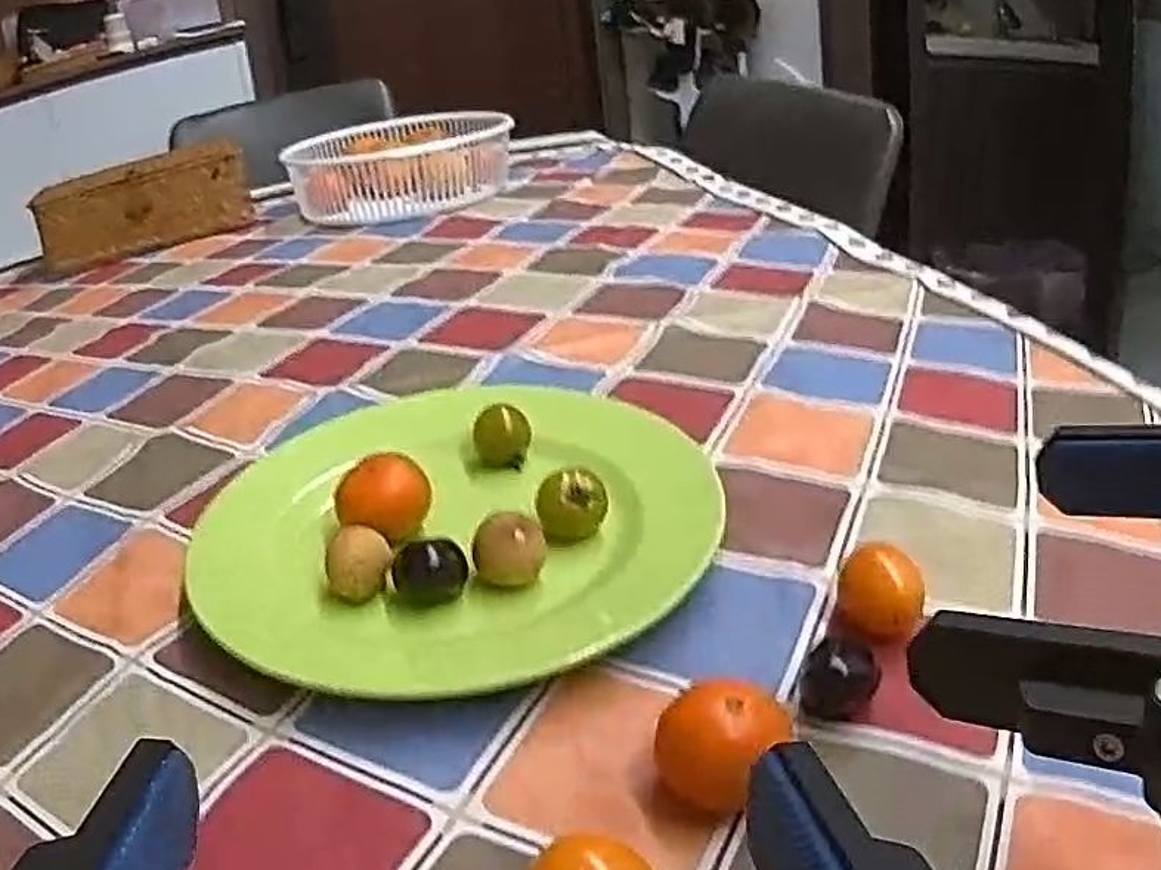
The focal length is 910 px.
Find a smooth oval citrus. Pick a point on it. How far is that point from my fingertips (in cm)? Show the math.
Where the fingertips would meet: pixel (470, 754), depth: about 13.1 cm
Smooth oval citrus: pixel (387, 495), depth: about 36.9 cm
Forward = object depth - fingertip depth = 36.9 - 13.1 = 23.8 cm
Right of the fingertips: about -3.4 cm
Down from the fingertips: about -4.4 cm
Distance = sqrt(forward^2 + right^2 + down^2) = sqrt(23.8^2 + (-3.4)^2 + (-4.4)^2) = 24.4 cm
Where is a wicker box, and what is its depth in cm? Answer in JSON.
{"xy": [173, 195], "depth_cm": 95.9}
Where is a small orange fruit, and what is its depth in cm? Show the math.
Position in the image: (715, 728)
Edges: (676, 796), (755, 685)
Apparent size = sqrt((755 - 676)^2 + (796 - 685)^2) = 136 px
Real size: about 3.8 cm
Depth = focal length * real size / apparent size = 910 * 3.8 / 136 = 25.4 cm
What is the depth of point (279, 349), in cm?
62.2
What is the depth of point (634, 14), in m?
2.065
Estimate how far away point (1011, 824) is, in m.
0.224
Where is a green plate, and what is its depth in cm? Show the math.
Position in the image: (256, 556)
Edges: (186, 597), (722, 489)
Apparent size = sqrt((722 - 186)^2 + (597 - 489)^2) = 547 px
Real size: about 21.9 cm
Depth = focal length * real size / apparent size = 910 * 21.9 / 547 = 36.4 cm
